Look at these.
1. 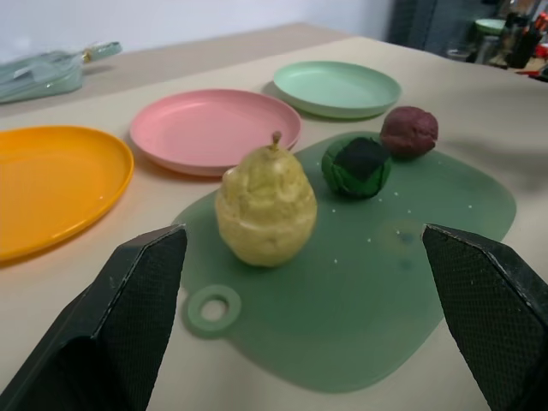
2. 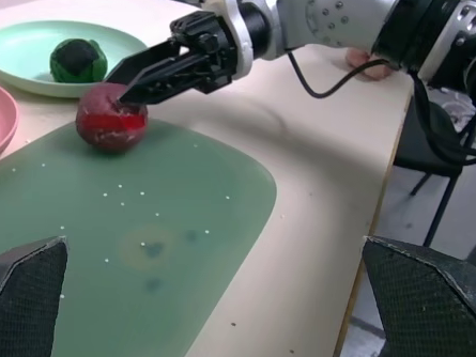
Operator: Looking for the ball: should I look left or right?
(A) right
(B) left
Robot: (B) left
